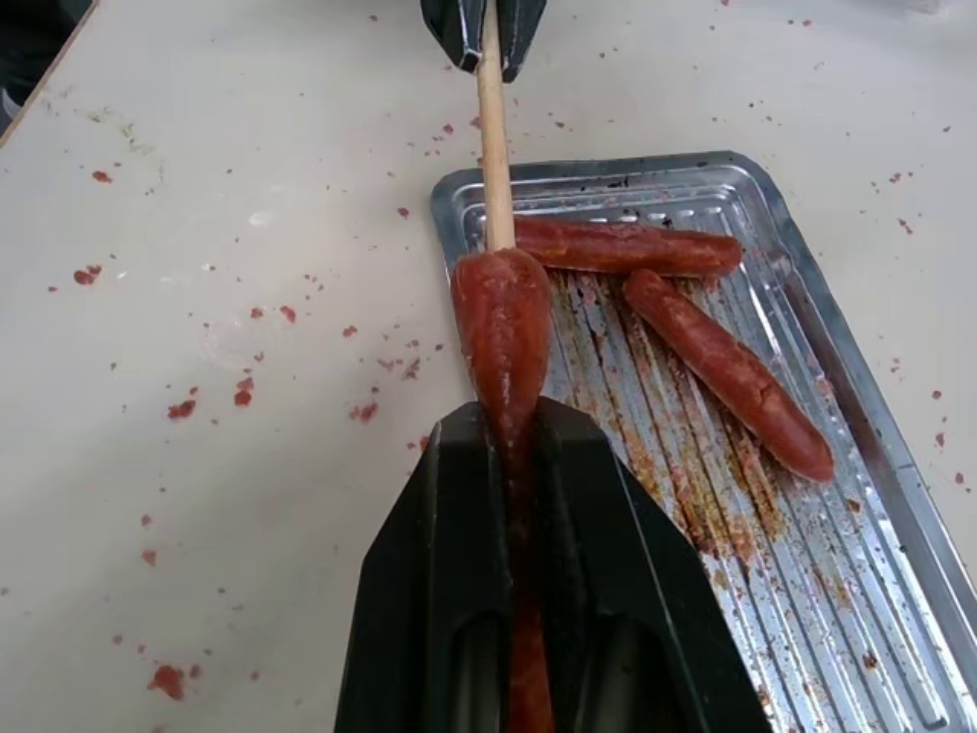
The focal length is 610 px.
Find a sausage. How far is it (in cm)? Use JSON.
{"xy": [730, 370], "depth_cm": 19.3}
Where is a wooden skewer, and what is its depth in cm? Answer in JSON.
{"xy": [499, 229], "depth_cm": 11.2}
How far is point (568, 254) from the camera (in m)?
0.20
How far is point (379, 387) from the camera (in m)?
0.19
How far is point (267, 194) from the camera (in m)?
0.21
